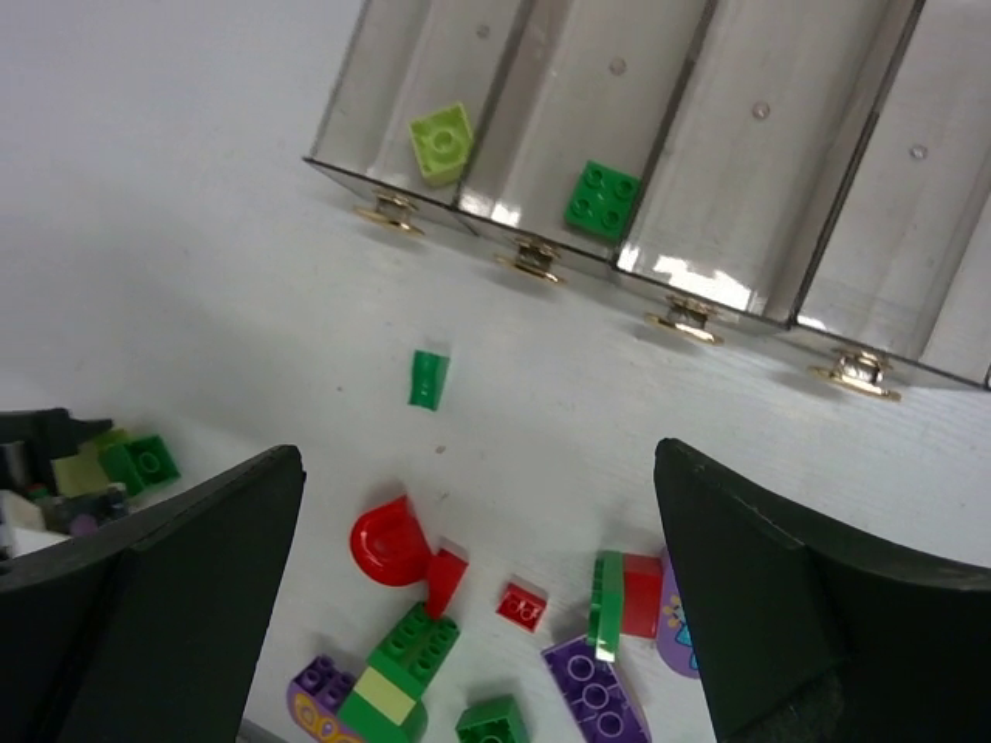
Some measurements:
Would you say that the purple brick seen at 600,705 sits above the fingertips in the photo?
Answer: No
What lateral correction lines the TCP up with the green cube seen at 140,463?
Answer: 20.9 centimeters to the left
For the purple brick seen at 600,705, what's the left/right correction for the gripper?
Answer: 5.8 centimeters to the right
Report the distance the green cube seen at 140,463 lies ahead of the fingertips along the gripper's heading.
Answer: About 11.4 centimeters
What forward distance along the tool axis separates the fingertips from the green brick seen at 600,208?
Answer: About 18.3 centimeters
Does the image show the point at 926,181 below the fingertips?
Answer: No
